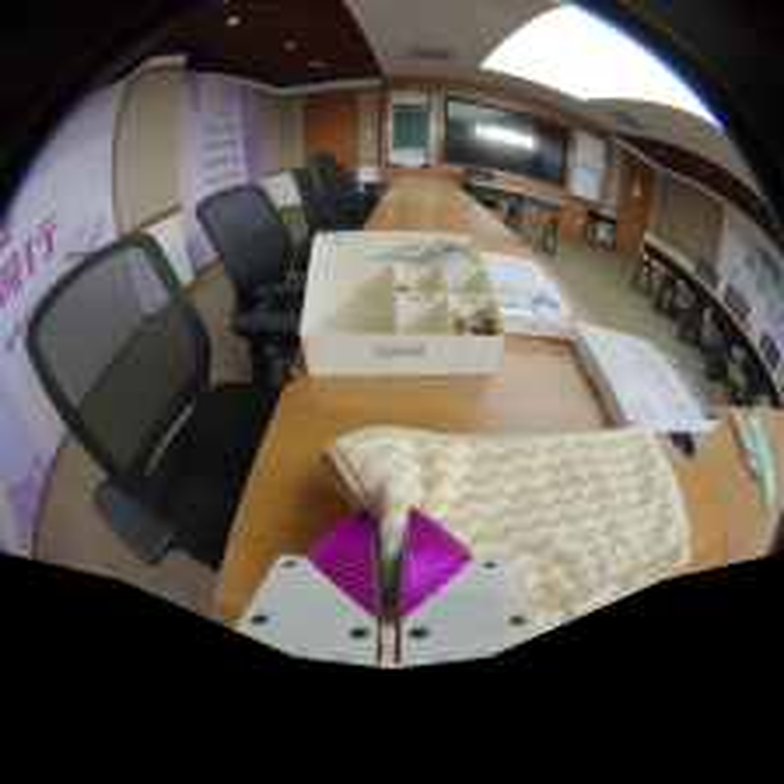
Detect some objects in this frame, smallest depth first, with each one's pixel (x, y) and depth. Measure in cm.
white storage box: [376, 302], 36.4 cm
white paper booklet: [526, 302], 41.7 cm
black mesh office chair: [246, 232], 91.2 cm
black mesh office chair: [316, 222], 143.3 cm
black mesh office chair: [337, 201], 194.6 cm
black mesh office chair: [369, 190], 213.2 cm
black mesh office chair: [474, 173], 353.0 cm

